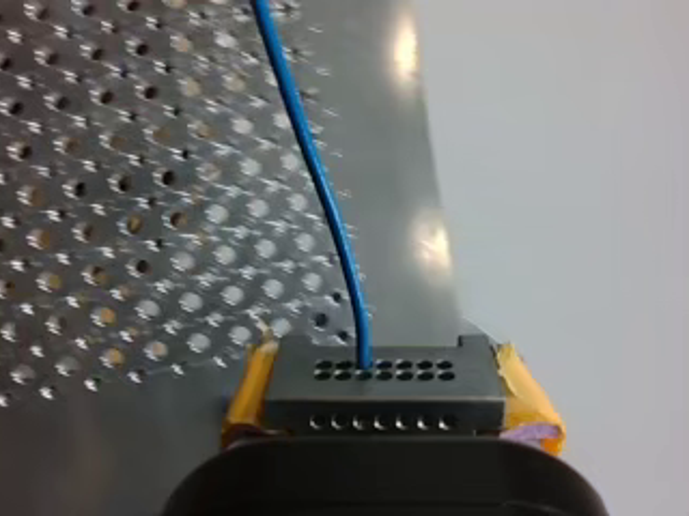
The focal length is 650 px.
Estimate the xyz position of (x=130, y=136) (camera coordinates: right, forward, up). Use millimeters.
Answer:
(-99, 308, 56)

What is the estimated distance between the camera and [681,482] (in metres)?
0.397

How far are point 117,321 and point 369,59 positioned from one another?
17.6 centimetres

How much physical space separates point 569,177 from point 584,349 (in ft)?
0.333

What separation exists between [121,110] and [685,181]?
1.031 ft

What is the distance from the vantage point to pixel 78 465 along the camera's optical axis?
0.310m

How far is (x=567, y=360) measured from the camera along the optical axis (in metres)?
0.375

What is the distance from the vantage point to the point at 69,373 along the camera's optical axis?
1.014 feet

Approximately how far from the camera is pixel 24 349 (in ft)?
1.001

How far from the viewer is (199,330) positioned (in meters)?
0.316

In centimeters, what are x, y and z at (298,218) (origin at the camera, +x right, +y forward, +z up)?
(-2.3, 32.1, 2.0)

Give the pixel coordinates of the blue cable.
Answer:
[328, 209]

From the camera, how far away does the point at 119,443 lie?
0.312 metres

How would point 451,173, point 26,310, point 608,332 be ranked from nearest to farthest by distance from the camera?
point 26,310, point 451,173, point 608,332

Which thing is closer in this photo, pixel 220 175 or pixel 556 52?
pixel 220 175

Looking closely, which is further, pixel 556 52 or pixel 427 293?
pixel 556 52

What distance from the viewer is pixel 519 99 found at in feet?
1.178

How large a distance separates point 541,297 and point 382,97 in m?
0.147
